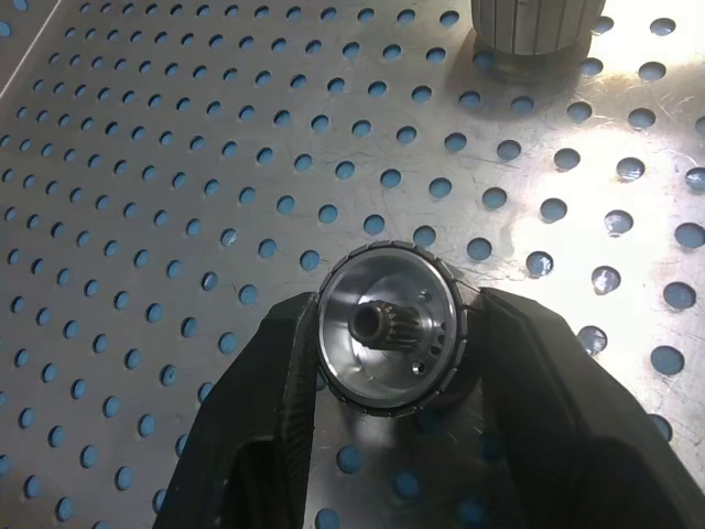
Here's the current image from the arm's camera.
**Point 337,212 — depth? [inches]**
5.1 inches from the camera.

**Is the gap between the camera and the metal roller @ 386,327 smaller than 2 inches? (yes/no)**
no

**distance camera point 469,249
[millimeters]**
Its depth is about 114 millimeters.

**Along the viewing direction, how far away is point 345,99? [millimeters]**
It's 144 millimeters away.

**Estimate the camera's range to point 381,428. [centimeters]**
Point 381,428 sits about 10.5 centimeters away.

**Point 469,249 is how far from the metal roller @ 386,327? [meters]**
I get 0.039 meters.

